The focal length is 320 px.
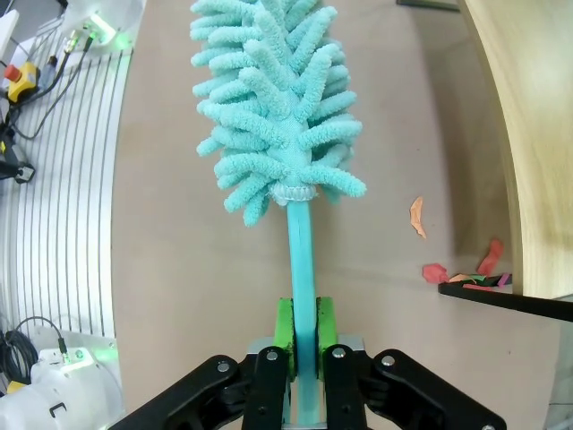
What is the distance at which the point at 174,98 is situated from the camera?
0.39 metres

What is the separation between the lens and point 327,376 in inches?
3.71

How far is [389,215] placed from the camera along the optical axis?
34.7 cm

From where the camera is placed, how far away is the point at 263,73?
0.12 metres

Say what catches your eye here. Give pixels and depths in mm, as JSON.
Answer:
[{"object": "flat teal handle", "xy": [303, 260], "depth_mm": 127}]

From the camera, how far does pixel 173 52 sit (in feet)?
1.30

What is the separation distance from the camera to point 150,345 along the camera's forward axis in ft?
1.18

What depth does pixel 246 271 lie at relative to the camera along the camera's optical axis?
35.7 centimetres

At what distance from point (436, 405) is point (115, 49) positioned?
2.521 ft

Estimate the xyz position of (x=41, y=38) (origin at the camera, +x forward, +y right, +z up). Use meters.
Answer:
(0.613, -0.688, 0.522)

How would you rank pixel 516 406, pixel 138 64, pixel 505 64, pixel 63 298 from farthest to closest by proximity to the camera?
pixel 63 298 > pixel 138 64 > pixel 516 406 > pixel 505 64

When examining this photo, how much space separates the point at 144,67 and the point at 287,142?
15.57 inches

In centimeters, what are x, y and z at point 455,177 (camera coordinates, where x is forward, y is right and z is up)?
(34.4, 20.1, 5.3)

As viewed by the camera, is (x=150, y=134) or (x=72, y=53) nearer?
(x=150, y=134)

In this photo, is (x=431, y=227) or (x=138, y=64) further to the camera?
(x=138, y=64)

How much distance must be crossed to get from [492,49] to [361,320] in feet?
0.97

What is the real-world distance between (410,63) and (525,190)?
0.26 m

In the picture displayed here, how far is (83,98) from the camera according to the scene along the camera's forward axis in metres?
0.57
